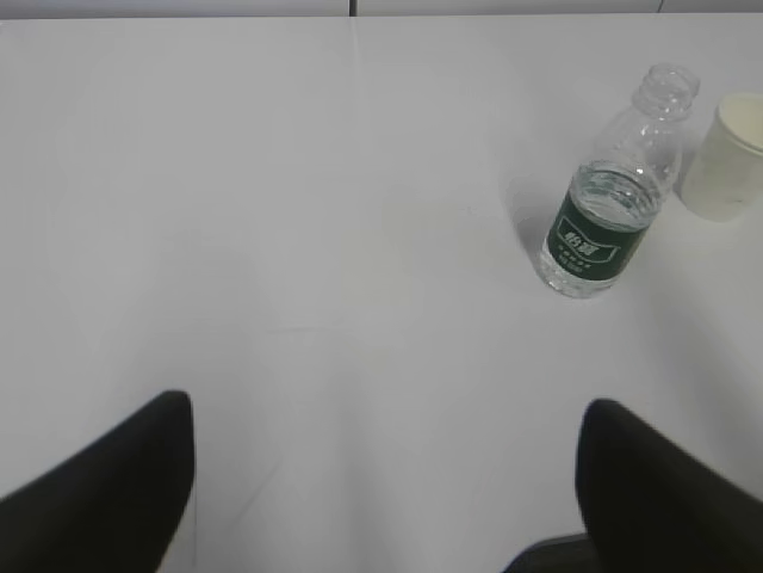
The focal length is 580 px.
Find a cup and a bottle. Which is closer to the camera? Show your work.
Cup: at (730, 156), depth: about 45.5 cm
Bottle: at (602, 203), depth: about 37.3 cm
Compare the depths: 37.3 < 45.5
Closer: bottle
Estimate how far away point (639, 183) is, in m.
0.363
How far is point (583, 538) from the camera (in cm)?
32.5
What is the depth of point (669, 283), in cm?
44.5
